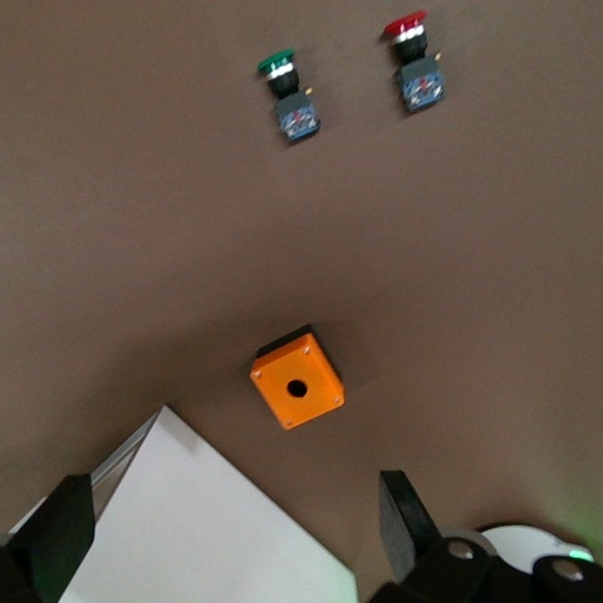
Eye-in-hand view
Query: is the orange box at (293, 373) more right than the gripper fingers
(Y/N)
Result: Y
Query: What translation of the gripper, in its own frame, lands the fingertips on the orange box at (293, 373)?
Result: right: 3.9 cm, down: 5.3 cm and forward: 34.0 cm
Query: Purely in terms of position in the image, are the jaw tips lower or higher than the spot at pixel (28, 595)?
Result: higher
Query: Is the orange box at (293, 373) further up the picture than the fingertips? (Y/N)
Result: Y
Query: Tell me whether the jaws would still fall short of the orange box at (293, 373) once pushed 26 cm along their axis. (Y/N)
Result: Y
